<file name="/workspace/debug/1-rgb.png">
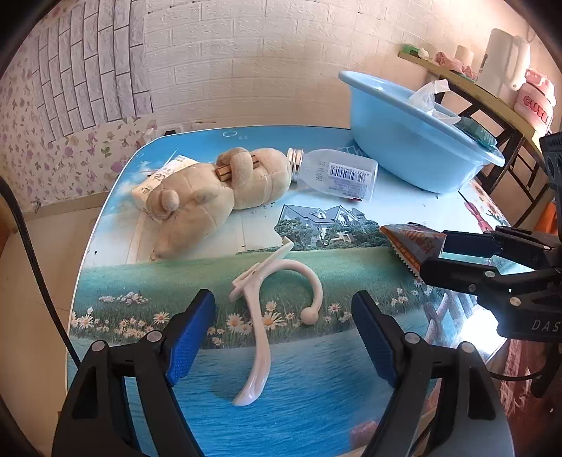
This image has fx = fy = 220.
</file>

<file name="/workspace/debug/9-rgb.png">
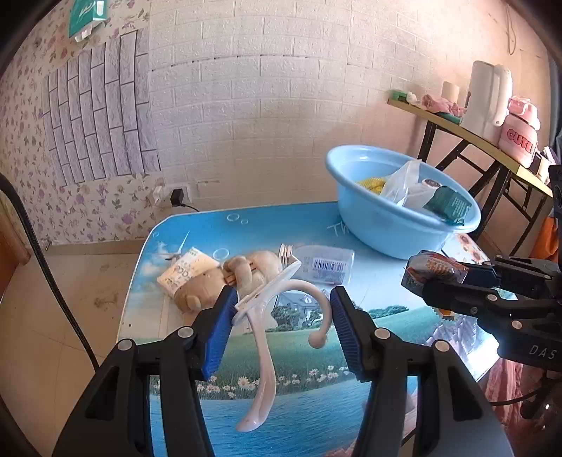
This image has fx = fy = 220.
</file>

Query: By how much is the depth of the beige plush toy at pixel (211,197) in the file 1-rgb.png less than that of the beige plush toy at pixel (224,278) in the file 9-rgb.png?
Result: 6.0 centimeters
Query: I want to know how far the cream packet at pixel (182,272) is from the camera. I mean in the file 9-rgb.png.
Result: about 21.2 centimeters
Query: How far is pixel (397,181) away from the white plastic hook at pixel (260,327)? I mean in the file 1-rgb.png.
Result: about 22.0 centimeters
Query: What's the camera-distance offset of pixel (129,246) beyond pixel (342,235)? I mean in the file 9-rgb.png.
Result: about 62.2 centimeters
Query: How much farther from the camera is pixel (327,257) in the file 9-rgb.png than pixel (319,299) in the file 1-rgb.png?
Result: 9.7 centimeters
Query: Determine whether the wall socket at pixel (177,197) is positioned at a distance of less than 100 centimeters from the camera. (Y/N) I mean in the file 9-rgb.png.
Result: Y
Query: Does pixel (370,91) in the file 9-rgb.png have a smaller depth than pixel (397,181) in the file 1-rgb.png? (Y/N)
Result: N
